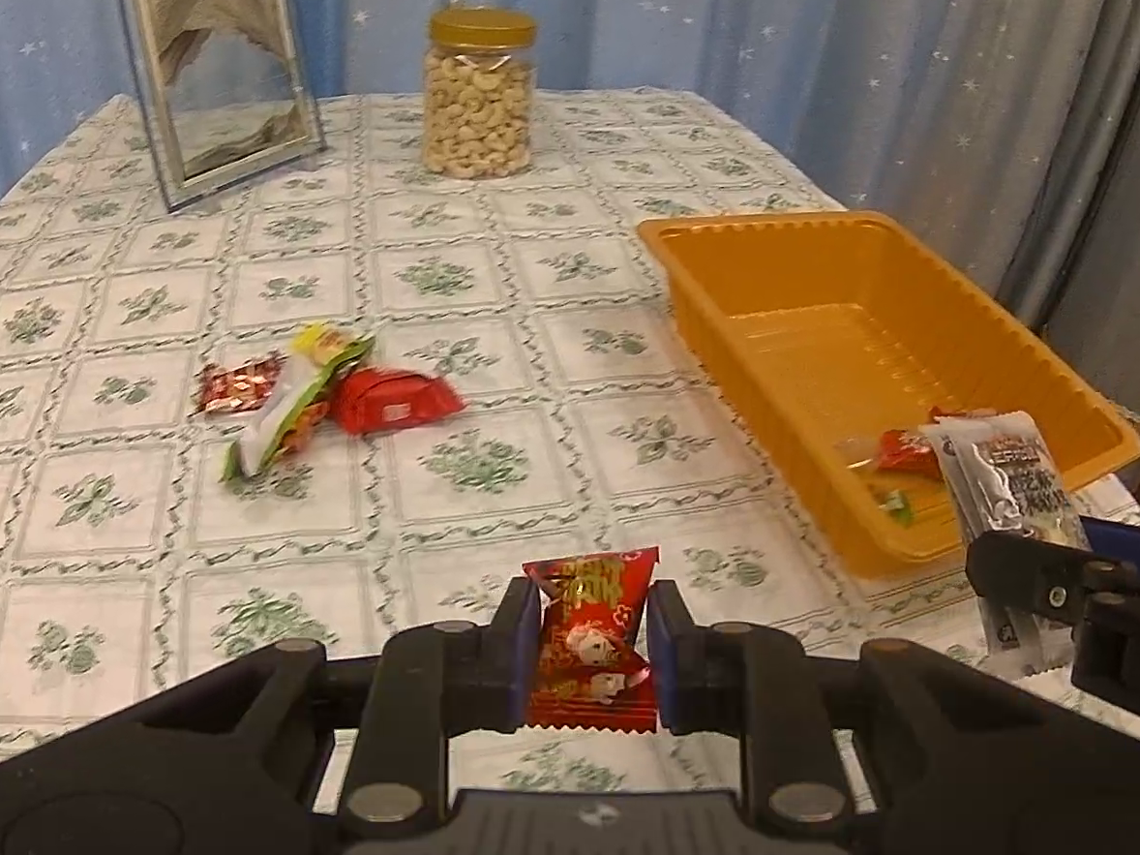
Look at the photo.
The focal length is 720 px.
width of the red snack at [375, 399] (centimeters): 3.0
